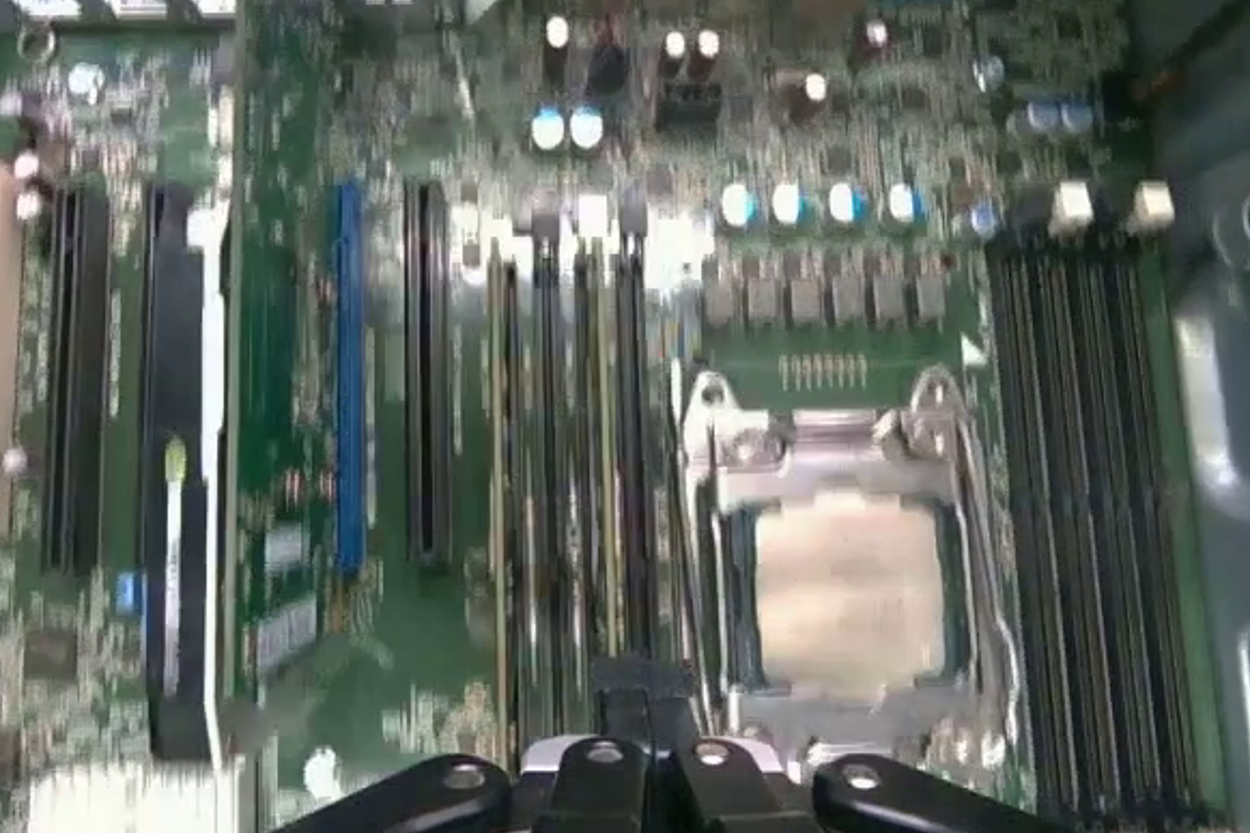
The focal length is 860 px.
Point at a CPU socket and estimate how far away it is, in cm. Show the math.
Position in the image: (844, 595)
Edge pixels: (683, 578), (1001, 575)
Span in the image = sqrt((1001 - 683)**2 + (578 - 575)**2) = 318 px
Actual span ~ 7.6 cm
Distance from the camera = focal length * actual span / span in the image = 860 * 7.6 / 318 = 20.6 cm
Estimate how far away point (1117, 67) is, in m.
0.222
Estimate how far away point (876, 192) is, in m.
0.215
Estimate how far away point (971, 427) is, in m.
0.205
